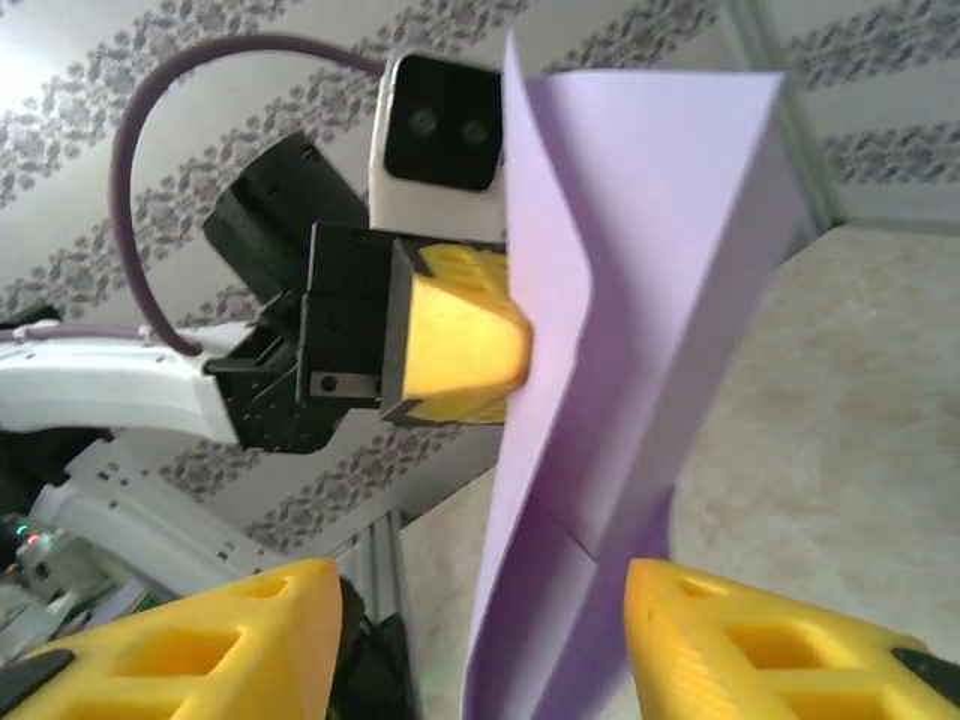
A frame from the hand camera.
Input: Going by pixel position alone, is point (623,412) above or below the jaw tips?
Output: Point (623,412) appears above the jaw tips in the shot.
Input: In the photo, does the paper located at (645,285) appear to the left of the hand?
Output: no
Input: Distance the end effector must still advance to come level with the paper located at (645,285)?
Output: 0.041 m in the pointing direction.
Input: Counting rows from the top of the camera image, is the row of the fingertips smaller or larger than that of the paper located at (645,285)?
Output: The row number is larger for the fingertips.
